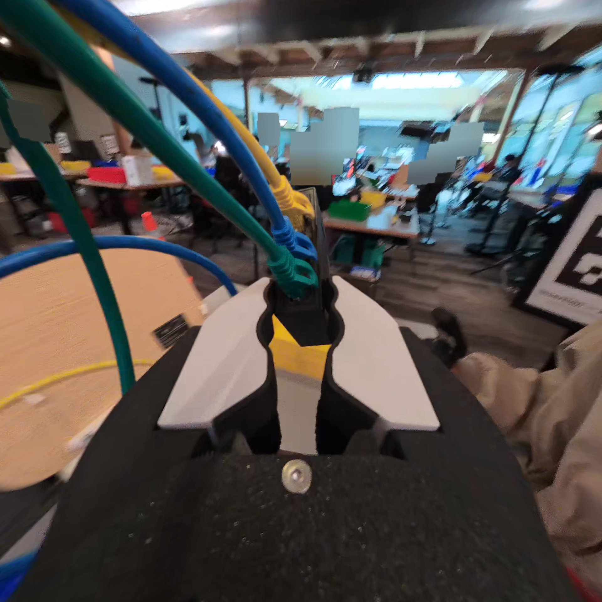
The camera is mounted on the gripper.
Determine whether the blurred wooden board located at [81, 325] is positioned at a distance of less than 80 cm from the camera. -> yep
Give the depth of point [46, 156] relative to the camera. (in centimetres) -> 7.0
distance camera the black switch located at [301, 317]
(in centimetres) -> 12.7
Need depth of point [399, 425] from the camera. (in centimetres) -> 6.2
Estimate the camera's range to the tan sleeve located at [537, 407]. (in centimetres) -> 43.9
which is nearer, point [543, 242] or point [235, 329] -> point [235, 329]
